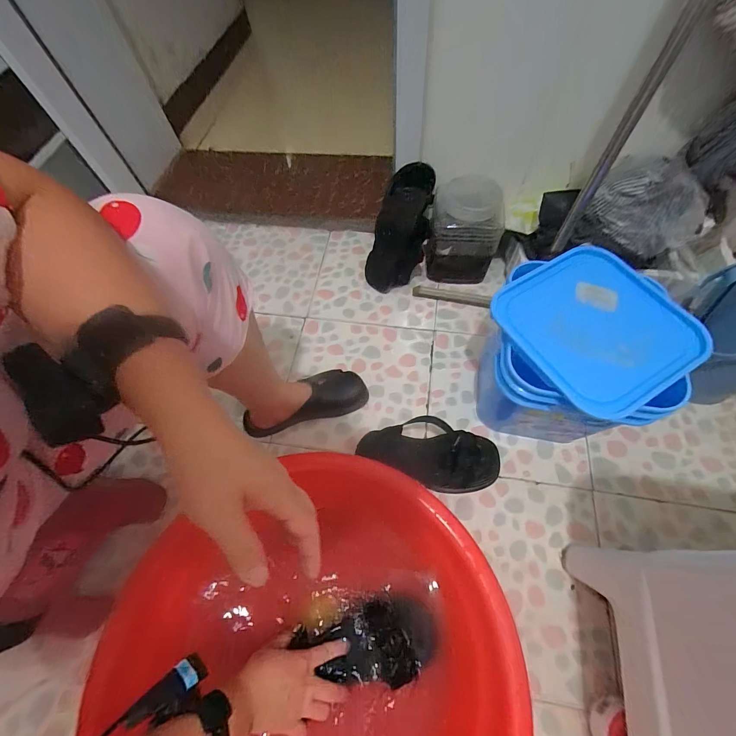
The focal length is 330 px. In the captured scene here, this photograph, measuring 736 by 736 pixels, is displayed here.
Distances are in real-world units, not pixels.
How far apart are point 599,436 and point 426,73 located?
2.239ft

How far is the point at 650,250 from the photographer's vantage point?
0.63 meters

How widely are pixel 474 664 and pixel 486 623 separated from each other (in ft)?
0.17

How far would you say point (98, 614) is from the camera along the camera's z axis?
545 mm

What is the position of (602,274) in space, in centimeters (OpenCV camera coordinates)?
(35.6, -14.2, 50.5)

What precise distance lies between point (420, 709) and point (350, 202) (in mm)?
1040

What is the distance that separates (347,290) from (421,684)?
756 mm

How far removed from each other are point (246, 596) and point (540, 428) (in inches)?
21.41

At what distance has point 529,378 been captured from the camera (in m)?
0.46

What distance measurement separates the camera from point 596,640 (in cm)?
49.9

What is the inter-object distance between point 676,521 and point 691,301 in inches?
15.65

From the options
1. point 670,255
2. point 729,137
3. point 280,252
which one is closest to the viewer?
point 729,137

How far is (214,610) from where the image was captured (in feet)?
1.57

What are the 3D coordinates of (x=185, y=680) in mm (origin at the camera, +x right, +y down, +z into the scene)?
(-197, 336, 358)

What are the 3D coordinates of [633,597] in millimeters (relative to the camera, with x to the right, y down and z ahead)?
(309, 267, 387)

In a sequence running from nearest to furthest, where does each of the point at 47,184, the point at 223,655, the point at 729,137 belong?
1. the point at 47,184
2. the point at 223,655
3. the point at 729,137

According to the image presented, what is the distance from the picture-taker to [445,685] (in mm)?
431

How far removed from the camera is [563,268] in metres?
0.51

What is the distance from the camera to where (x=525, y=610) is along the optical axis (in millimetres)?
524

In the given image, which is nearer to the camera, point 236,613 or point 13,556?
point 13,556

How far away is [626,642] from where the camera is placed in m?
0.39

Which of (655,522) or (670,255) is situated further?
(670,255)

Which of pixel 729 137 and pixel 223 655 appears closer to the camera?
pixel 223 655
